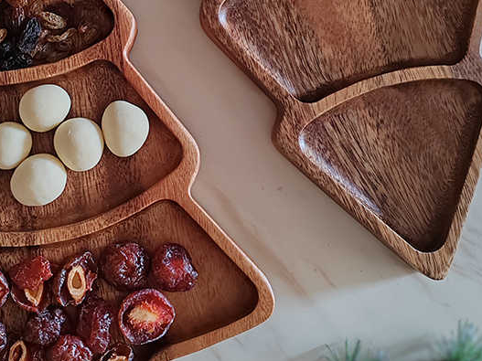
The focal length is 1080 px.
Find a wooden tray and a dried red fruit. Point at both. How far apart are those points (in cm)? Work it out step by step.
Wooden tray: pixel (51, 225), depth ≈ 55.7 cm
Dried red fruit: pixel (95, 323), depth ≈ 54.5 cm
Offset in the image plane ≈ 5.3 cm
Depth offset = 55.7 - 54.5 = 1.2 cm
Total distance = √(offset in the image plane² + depth offset²) = √(5.3² + 1.2²) = 5.4 cm
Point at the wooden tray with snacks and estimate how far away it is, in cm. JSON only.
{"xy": [60, 207], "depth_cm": 55.8}
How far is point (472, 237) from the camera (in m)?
0.576
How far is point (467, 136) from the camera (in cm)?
56.8
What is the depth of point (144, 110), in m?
0.559
